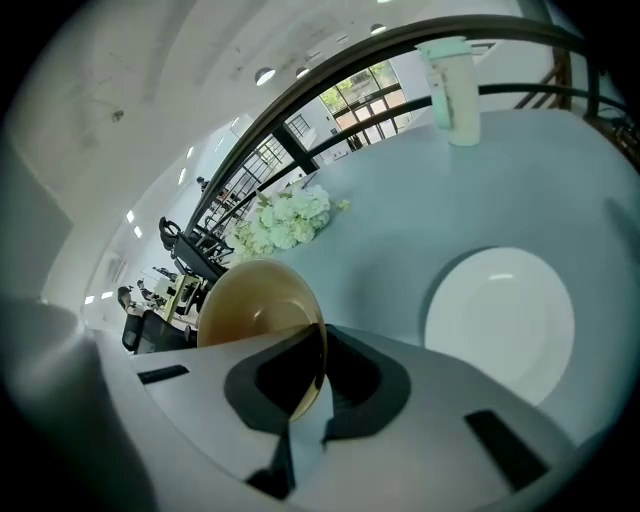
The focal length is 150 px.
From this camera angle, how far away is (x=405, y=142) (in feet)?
0.93

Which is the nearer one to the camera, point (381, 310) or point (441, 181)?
point (381, 310)

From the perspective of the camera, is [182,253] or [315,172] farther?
[182,253]

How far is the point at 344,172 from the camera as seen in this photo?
359 millimetres

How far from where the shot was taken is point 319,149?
52.2 centimetres

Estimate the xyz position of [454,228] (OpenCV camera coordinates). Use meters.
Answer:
(0.158, -0.028, 0.145)

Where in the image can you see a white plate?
(499, 320)

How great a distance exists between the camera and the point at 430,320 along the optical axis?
119 mm

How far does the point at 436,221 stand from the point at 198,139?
190.72 inches

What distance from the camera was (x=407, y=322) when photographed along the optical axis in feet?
0.43

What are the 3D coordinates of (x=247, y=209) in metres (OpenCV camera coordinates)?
(-1.890, -1.084, 3.547)

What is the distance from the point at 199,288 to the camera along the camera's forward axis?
119.3 cm

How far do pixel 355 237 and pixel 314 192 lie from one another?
0.10 metres

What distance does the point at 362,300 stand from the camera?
0.565 ft

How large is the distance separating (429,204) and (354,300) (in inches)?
6.58

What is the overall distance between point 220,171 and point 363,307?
887 millimetres

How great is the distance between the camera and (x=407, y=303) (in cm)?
14.1

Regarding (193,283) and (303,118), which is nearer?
(193,283)

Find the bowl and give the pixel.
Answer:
[255,305]
